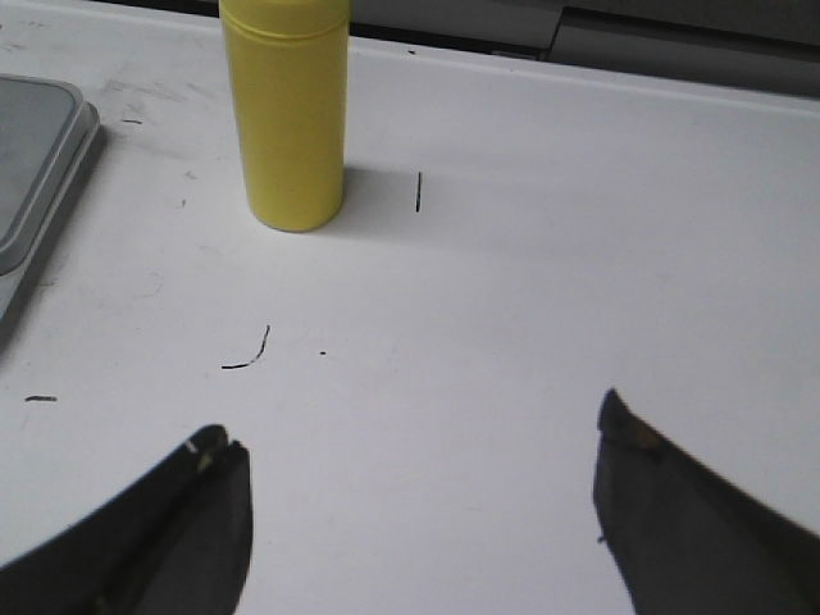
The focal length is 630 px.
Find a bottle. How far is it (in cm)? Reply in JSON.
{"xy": [288, 108], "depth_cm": 32.7}
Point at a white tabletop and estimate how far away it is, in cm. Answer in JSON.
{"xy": [246, 358], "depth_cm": 36.1}
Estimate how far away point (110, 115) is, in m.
0.452
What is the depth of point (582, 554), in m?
0.321
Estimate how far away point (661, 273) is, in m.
0.431
